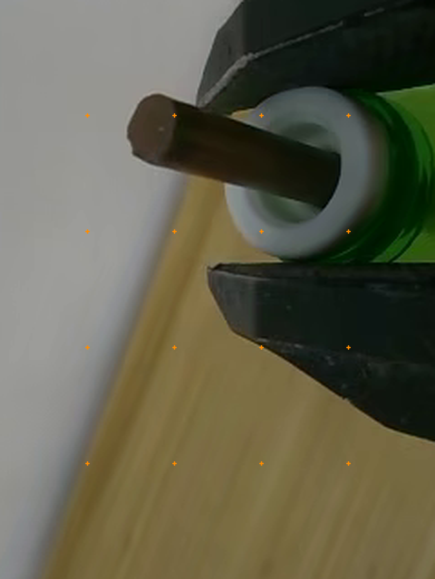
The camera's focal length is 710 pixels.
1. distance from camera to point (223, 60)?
9 cm
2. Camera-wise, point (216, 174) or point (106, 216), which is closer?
point (216, 174)
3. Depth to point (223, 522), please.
21 cm
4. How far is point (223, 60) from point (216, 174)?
2 cm
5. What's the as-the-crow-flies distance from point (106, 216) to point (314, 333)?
15 cm
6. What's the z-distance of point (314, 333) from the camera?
7 cm
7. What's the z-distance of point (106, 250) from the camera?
22 cm
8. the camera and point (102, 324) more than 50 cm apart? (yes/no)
no
